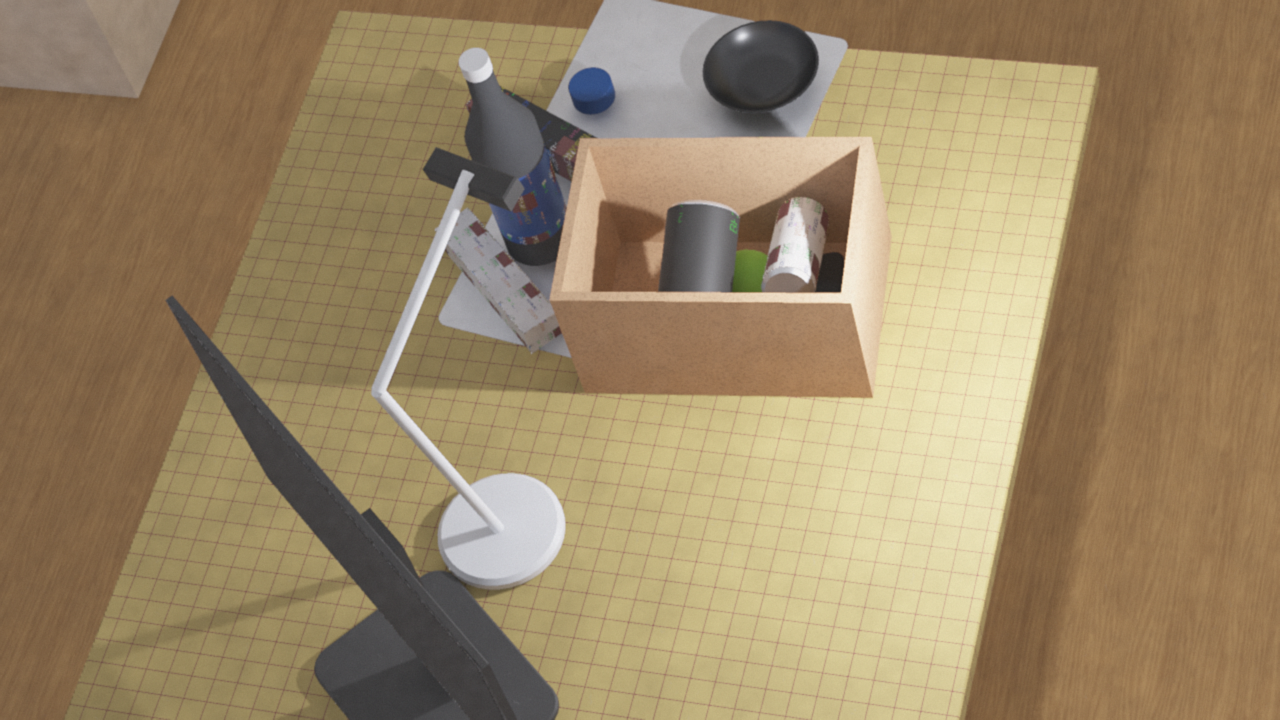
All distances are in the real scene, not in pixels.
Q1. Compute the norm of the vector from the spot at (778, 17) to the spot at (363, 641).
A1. 1.80 m

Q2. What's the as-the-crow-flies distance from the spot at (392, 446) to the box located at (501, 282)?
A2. 0.21 m

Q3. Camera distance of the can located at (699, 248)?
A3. 2.86 m

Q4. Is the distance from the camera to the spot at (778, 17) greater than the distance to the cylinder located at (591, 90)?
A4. yes

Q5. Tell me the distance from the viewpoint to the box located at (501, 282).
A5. 3.01 m

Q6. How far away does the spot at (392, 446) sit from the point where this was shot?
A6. 2.97 m

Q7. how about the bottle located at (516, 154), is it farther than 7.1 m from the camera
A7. no

